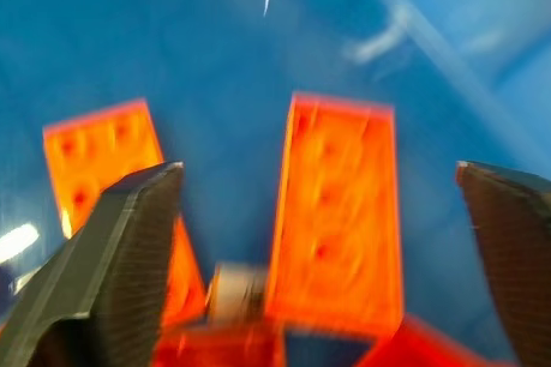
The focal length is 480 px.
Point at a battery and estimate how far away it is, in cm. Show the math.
Pixel: (234, 293)
Endpoints: (209, 291), (262, 297)
Apparent span = sqrt((262 - 209)**2 + (297 - 291)**2) = 53 px
True span ~ 1.4 cm
Depth = focal length * true span / apparent span = 480 * 1.4 / 53 = 12.7 cm
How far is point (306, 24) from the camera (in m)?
0.168
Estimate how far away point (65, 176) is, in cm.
13.2
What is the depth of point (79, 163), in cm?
13.4
